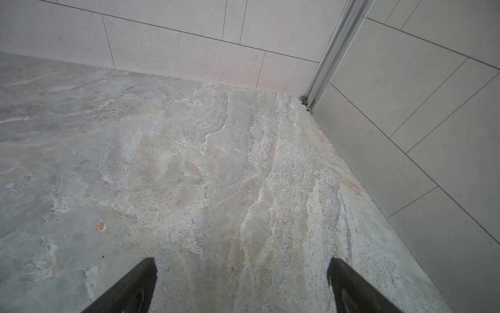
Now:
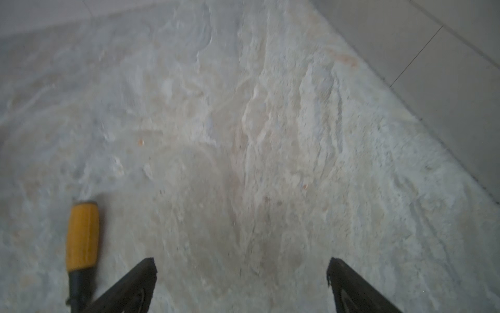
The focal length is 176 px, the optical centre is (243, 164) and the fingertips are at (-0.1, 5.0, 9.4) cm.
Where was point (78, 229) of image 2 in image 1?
out of view
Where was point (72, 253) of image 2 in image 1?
out of view
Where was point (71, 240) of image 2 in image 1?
out of view
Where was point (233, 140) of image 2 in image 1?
[225, 256]
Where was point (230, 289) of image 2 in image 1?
out of view
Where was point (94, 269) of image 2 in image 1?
out of view
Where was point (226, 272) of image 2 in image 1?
out of view
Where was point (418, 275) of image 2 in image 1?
out of view
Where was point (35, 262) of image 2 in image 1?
out of view
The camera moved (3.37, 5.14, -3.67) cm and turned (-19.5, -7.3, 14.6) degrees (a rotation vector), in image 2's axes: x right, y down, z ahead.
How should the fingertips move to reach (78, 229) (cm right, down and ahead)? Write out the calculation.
Match in image 1: out of view, so can't triangulate
Depth ≈ 17.3 cm
Right of the camera ≈ -16.3 cm
Down from the camera ≈ 6.0 cm
From the fingertips = (right, down, depth) − fingertips = (-16.3, 6.0, 17.3) − (-0.1, 5.0, 9.4) = (-16.2, 1.0, 7.9) cm
Between the fingers? no
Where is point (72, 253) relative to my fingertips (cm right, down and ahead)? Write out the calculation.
Match in image 1: out of view, so can't triangulate
Depth ≈ 16.5 cm
Right of the camera ≈ -16.1 cm
Down from the camera ≈ 7.8 cm
From the fingertips = (right, down, depth) − fingertips = (-16.1, 7.8, 16.5) − (-0.1, 5.0, 9.4) = (-16.0, 2.8, 7.1) cm
Between the fingers? no
